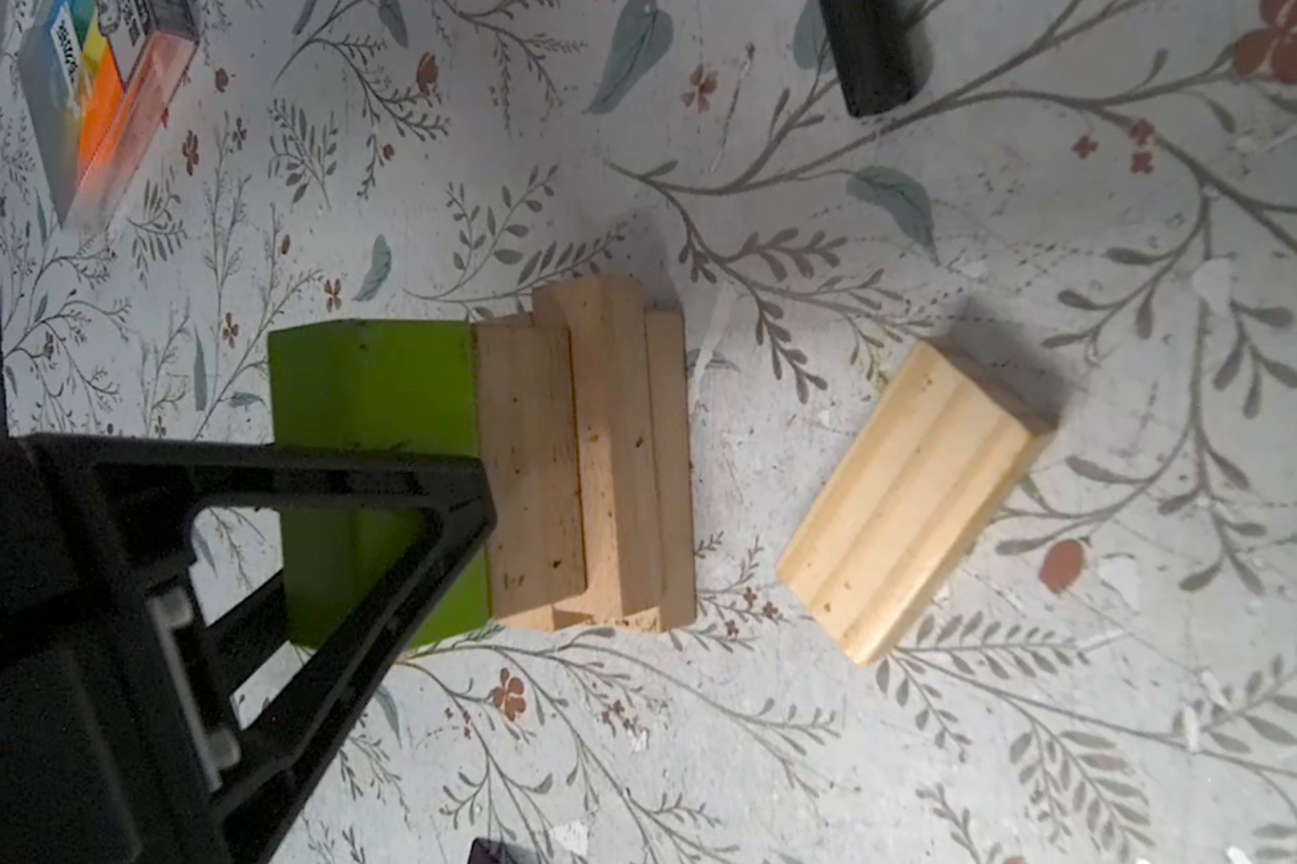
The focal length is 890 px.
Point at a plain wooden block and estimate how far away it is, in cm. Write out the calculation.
Location: (942, 451)
Endpoints: (815, 617), (989, 384)
Size in the image = sqrt((989 - 815)^2 + (617 - 384)^2) = 291 px
Physical size ≈ 6.0 cm
Depth = focal length * physical size / size in the image = 890 * 6.0 / 291 = 18.4 cm
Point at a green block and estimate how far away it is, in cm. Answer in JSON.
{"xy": [375, 384], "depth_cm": 17.2}
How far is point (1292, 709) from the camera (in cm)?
15.2
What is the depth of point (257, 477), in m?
0.142
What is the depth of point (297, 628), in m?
0.182
